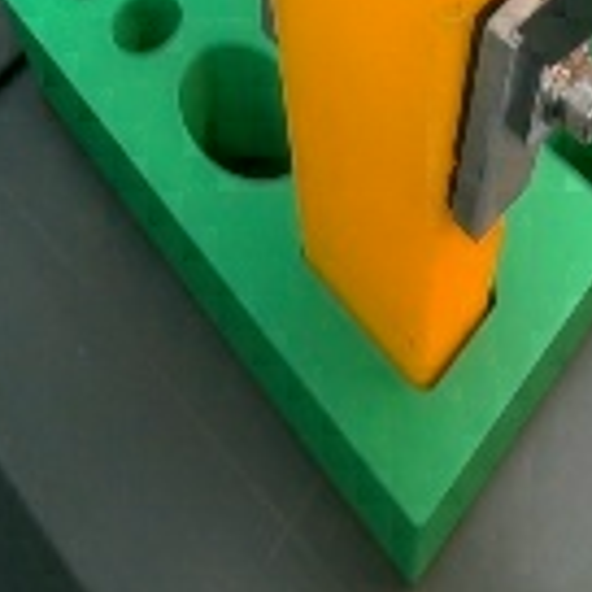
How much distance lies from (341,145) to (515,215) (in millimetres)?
77

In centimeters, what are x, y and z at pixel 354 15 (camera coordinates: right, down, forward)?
(1.1, -4.0, 12.8)

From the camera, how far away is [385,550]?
220mm

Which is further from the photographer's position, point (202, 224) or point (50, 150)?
point (50, 150)

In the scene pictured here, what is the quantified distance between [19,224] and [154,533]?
12.0 cm

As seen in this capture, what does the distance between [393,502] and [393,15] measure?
101mm

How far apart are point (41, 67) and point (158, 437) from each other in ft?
0.416

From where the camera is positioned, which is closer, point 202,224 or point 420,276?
point 420,276

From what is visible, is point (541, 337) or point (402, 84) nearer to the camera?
point (402, 84)

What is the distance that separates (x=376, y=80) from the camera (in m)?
0.133

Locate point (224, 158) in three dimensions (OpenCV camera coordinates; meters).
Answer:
(-0.029, -0.043, 0.283)

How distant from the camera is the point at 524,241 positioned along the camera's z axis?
20.5 cm

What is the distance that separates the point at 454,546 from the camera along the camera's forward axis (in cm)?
22.1

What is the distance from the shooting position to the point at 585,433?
0.753 feet

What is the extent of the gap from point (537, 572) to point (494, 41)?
150mm

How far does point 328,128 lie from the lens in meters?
0.159

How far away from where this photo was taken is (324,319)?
0.661ft

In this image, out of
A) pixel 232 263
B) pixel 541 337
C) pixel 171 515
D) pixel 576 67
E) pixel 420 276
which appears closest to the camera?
pixel 576 67

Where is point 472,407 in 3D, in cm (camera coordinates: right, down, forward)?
(4.8, 2.3, 18.6)

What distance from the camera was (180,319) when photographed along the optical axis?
0.867ft

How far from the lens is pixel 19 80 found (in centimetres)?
32.4

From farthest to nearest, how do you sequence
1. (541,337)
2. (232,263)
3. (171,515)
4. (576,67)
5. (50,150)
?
(50,150), (171,515), (232,263), (541,337), (576,67)

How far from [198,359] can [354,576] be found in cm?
8.2
